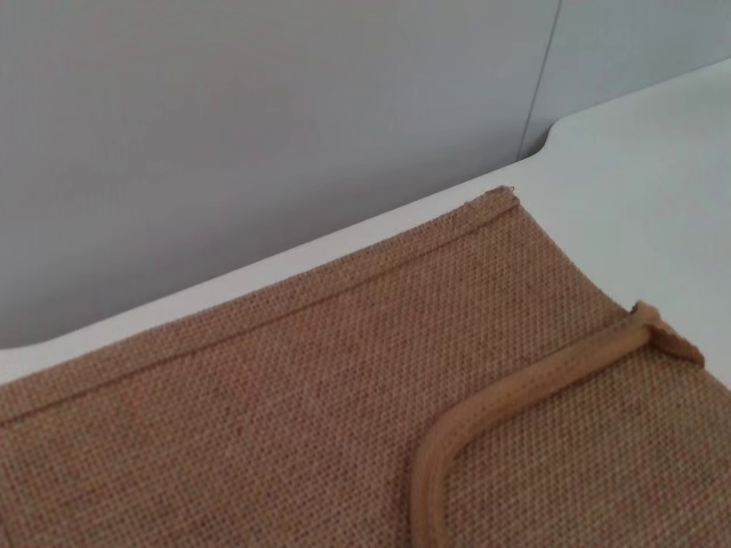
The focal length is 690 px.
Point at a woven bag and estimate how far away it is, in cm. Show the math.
Location: (251, 400)
Endpoints: (51, 367), (701, 367)
Apparent span = 701 - 51 = 650 px
True span ≈ 24.2 cm
Depth = focal length · true span / apparent span = 690 · 24.2 / 650 = 25.7 cm
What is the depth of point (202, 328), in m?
0.255
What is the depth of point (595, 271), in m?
0.347
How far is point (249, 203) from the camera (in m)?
0.344
